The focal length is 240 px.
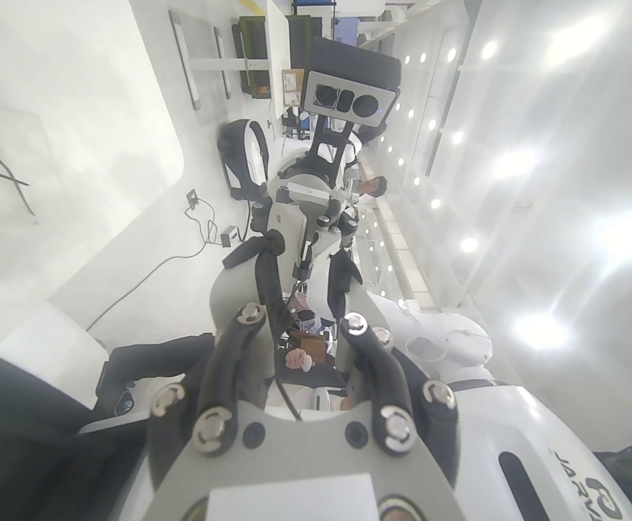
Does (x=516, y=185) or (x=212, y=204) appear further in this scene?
(x=516, y=185)

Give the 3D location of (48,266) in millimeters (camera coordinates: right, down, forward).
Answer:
(-288, 7, 252)

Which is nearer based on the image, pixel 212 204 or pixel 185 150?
pixel 185 150

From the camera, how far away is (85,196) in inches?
11.49

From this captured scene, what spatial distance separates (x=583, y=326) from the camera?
9.893ft

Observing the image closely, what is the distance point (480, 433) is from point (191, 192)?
1.95 meters

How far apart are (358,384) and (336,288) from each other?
4.6 centimetres

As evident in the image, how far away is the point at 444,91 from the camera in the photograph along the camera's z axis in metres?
5.10

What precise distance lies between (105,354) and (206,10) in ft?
8.00

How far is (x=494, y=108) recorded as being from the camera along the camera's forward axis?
4117mm

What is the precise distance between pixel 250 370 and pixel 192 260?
6.307 feet

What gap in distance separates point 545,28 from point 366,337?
5566 millimetres

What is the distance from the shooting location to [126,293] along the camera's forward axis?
119.4cm

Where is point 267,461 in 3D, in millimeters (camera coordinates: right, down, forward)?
(-11, 45, 52)

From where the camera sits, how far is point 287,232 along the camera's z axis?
0.495 ft

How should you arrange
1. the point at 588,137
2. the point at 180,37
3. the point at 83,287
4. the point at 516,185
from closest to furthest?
1. the point at 83,287
2. the point at 180,37
3. the point at 588,137
4. the point at 516,185

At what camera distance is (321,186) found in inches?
9.04

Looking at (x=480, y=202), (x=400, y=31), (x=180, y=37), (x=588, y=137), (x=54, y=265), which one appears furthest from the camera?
(x=400, y=31)

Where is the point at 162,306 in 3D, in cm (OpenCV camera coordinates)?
(-95.2, 28.5, 145.5)

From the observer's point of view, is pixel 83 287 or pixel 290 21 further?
pixel 290 21

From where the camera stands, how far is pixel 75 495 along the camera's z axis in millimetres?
438

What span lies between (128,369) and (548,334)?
470.1 centimetres

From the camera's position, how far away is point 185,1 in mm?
1579
